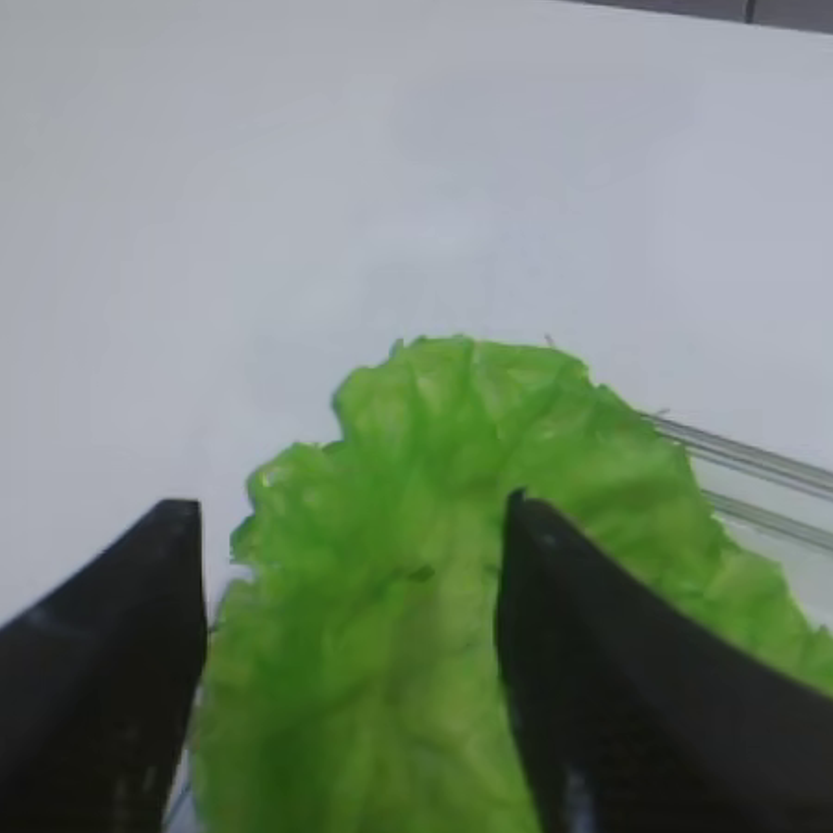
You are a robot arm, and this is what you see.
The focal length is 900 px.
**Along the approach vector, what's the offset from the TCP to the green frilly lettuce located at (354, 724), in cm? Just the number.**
1.5

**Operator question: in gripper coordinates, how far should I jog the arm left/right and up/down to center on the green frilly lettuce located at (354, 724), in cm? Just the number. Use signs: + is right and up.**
[0.1, -4.1]

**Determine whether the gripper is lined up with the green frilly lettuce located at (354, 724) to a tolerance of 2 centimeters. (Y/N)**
N

